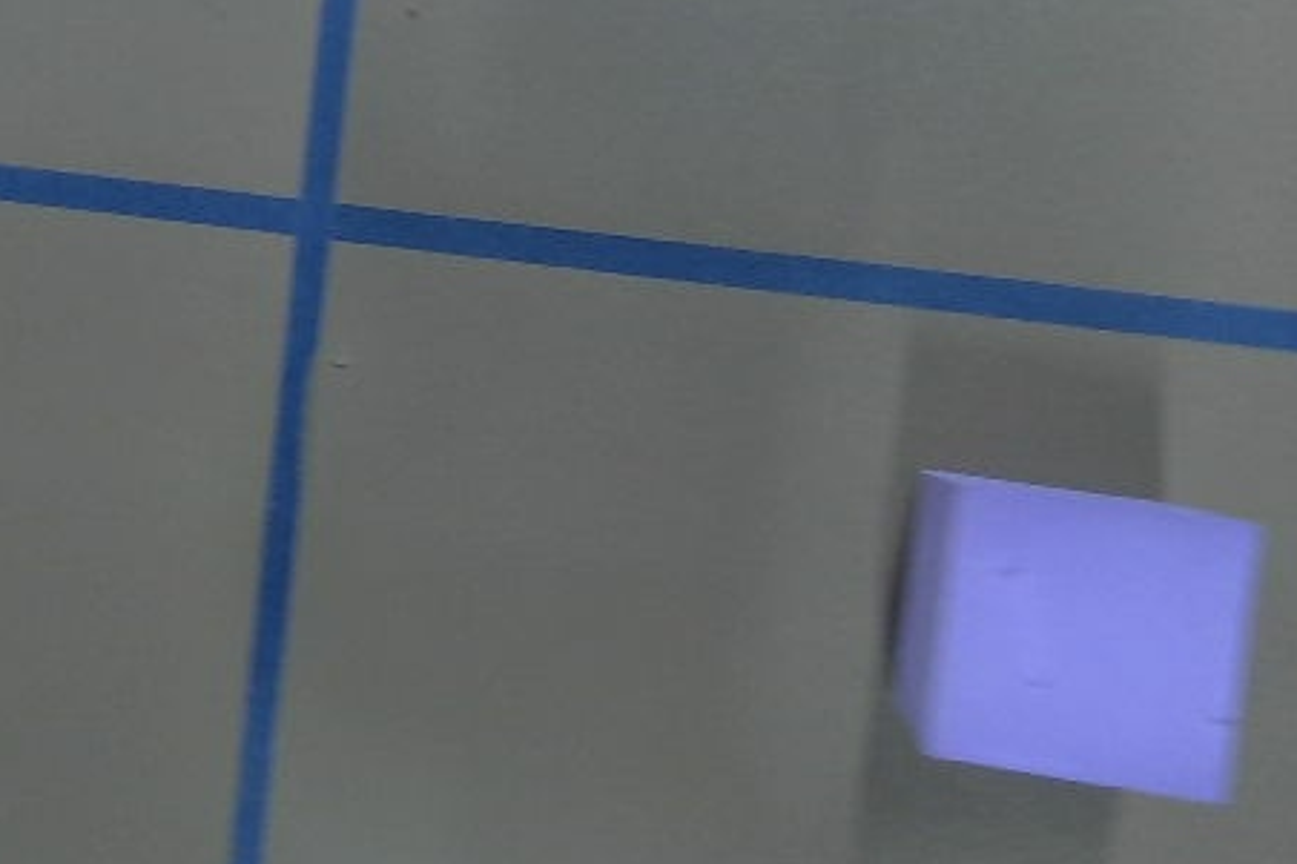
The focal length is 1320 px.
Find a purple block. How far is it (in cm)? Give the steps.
Position in the image: (1077, 624)
Edge pixels: (1057, 775), (1095, 496)
Apparent size = sqrt((1095 - 1057)^2 + (775 - 496)^2) = 282 px
True size: about 6.0 cm
Depth = focal length * true size / apparent size = 1320 * 6.0 / 282 = 28.1 cm
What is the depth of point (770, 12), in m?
0.341
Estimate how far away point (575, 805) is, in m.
0.361
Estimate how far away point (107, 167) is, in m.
0.373
